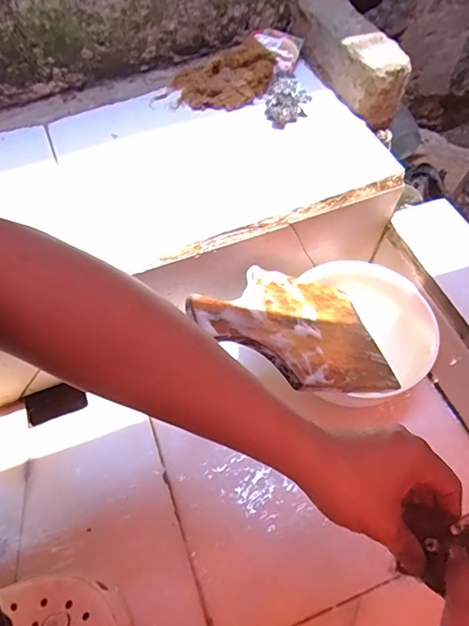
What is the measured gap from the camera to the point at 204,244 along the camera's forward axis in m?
0.513

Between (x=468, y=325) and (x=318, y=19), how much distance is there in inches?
17.70

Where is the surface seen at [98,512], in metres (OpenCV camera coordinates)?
(-0.166, 0.244, 0.549)

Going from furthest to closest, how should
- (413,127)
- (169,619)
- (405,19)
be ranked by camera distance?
(413,127), (405,19), (169,619)

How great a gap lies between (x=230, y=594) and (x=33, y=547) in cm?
23.6

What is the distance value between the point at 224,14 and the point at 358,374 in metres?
0.523

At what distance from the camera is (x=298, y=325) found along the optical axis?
52.6 cm

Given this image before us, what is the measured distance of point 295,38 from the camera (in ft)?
2.086

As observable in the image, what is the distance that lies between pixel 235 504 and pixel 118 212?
435 mm

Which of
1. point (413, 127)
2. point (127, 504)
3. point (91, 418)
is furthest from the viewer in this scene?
point (413, 127)

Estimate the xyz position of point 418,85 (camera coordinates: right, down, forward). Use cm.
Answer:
(35.1, -43.5, 85.9)

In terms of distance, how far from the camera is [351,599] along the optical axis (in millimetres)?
497

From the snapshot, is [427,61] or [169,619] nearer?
[169,619]

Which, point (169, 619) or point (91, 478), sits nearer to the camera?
point (169, 619)

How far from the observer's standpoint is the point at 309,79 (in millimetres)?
661

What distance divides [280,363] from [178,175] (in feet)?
1.108

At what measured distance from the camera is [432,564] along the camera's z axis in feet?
1.065

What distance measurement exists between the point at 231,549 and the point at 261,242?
1.191ft

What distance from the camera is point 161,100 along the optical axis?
62.8cm

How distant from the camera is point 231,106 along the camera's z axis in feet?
2.018

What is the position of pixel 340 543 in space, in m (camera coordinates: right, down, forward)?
(0.123, 0.267, 0.521)

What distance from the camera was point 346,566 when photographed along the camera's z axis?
0.512 m

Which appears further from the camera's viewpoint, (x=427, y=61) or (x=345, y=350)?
(x=427, y=61)
